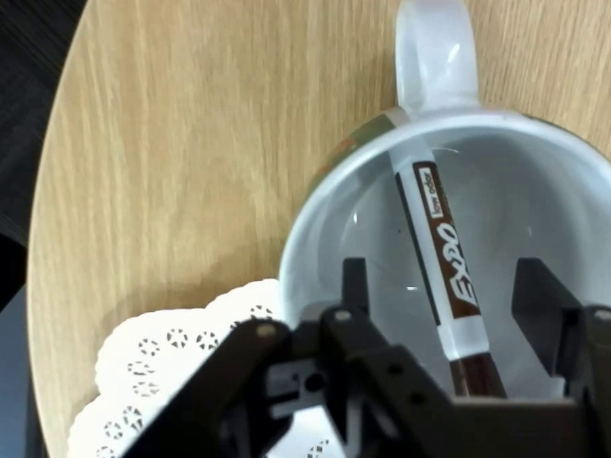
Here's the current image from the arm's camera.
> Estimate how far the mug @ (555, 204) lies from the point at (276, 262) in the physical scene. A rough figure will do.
Approx. 13 cm
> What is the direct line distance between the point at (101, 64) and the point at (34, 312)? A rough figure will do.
Approx. 14 cm
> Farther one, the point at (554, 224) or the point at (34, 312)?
The point at (34, 312)
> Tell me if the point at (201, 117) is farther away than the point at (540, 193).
Yes
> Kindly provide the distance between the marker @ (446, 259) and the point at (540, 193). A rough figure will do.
Approx. 5 cm
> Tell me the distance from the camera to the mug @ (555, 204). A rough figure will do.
Approx. 19 cm
